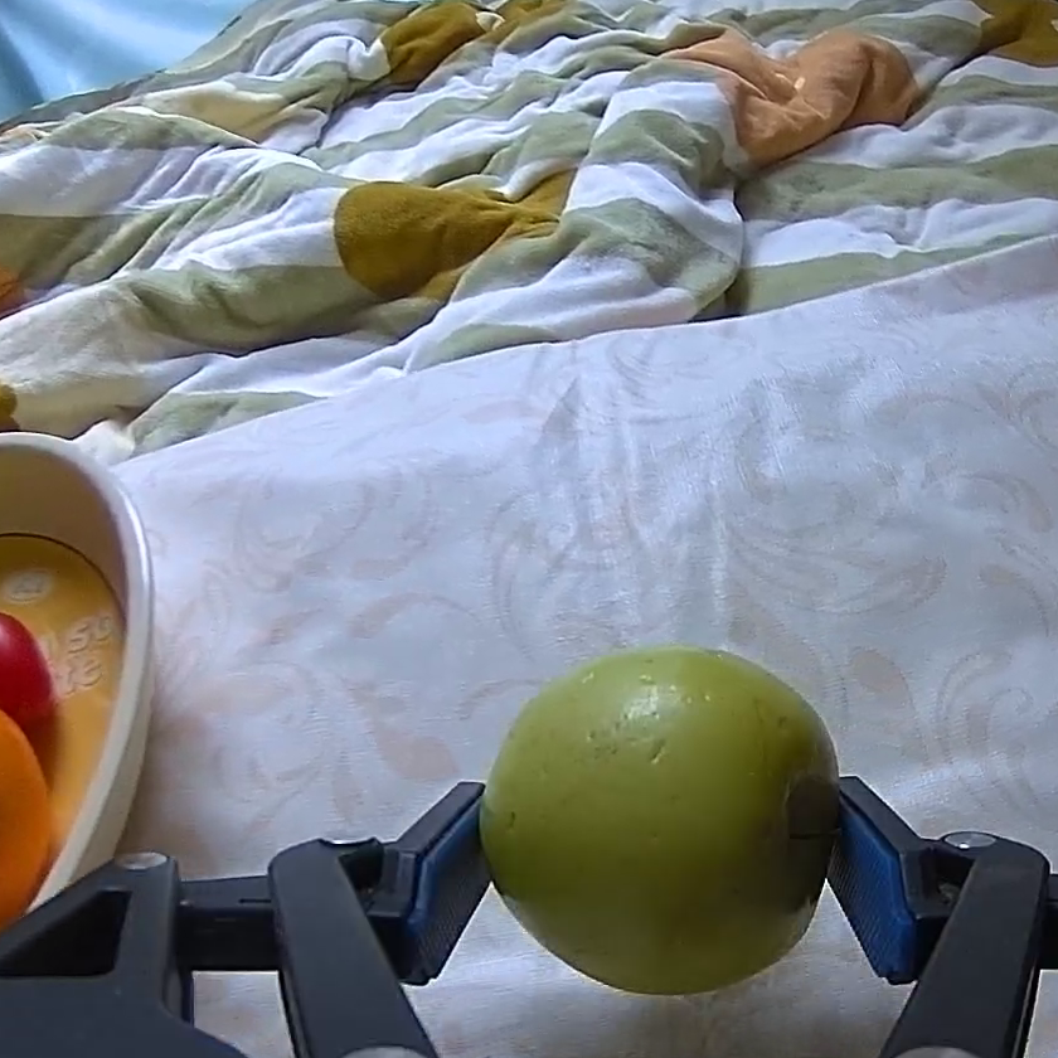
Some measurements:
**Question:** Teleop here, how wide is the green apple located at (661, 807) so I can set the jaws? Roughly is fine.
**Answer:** I'd say 2in.

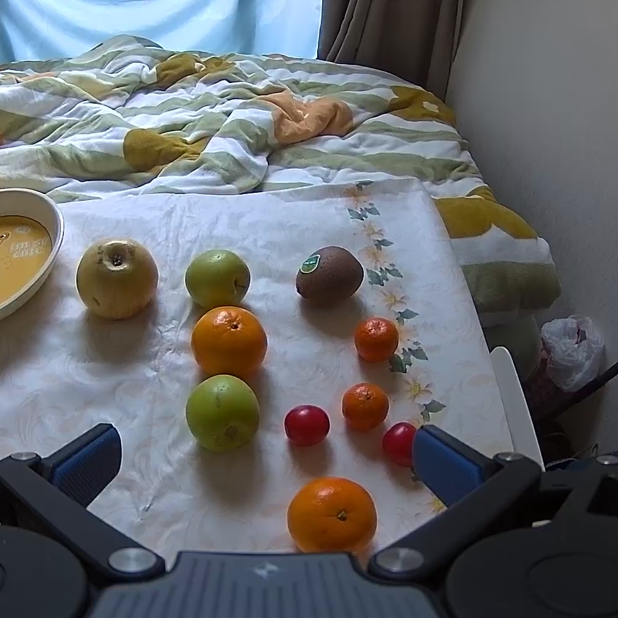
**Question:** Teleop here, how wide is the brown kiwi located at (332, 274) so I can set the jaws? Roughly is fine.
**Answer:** I'd say 2in.

